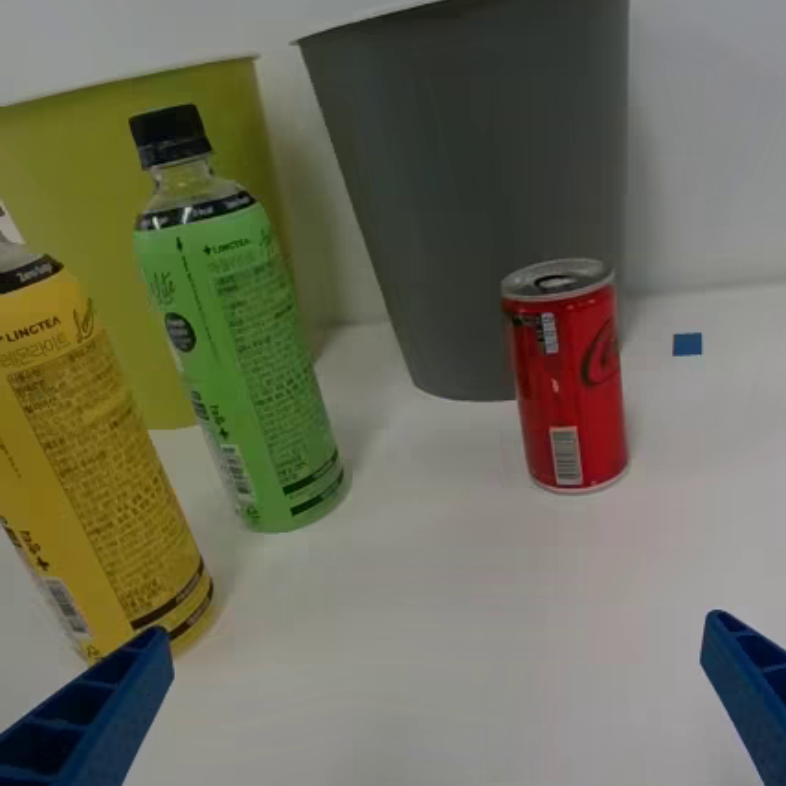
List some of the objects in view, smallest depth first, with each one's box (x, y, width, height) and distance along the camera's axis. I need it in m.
- yellow bottle: [0, 239, 213, 422], 0.266 m
- green bottle: [130, 105, 213, 428], 0.310 m
- red soda can: [501, 259, 127, 233], 0.312 m
- yellow bin: [0, 55, 281, 373], 0.431 m
- blue square: [672, 332, 31, 24], 0.486 m

